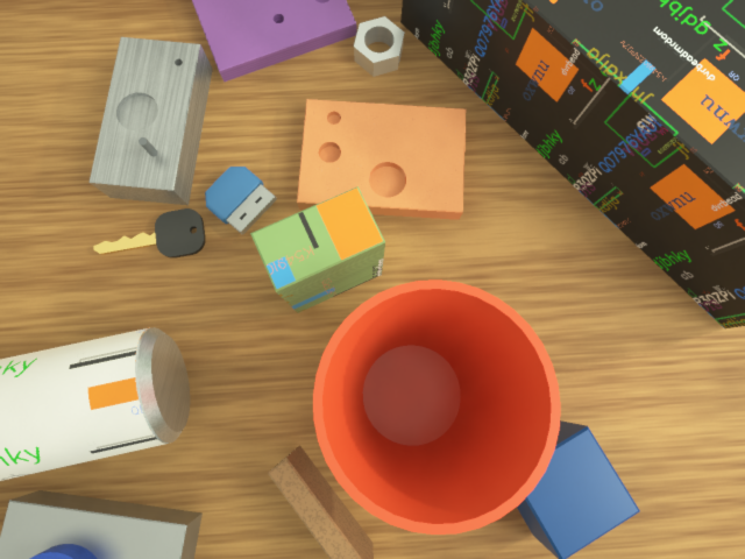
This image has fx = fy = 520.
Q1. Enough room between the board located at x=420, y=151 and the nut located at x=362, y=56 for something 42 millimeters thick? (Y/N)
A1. N

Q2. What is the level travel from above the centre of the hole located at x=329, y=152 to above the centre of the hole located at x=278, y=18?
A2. ~87 millimeters

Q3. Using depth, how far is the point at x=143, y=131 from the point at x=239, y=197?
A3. ~58 millimeters

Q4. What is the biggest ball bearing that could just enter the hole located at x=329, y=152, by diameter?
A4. ~12 millimeters

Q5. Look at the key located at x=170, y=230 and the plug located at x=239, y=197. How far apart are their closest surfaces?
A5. ~6 millimeters

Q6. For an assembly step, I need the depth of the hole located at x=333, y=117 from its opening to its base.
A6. ~4 millimeters

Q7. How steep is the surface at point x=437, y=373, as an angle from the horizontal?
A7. ~0 degrees

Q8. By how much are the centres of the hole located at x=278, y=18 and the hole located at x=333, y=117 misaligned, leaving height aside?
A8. ~70 millimeters

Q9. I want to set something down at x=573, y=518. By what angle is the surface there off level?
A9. ~0 degrees

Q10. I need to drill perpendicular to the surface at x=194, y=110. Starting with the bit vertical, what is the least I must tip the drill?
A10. ~90 degrees

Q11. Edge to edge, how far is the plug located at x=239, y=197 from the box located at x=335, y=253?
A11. ~26 millimeters

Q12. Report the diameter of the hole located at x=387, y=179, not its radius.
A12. ~20 millimeters

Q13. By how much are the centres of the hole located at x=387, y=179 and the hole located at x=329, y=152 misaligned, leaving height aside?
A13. ~34 millimeters

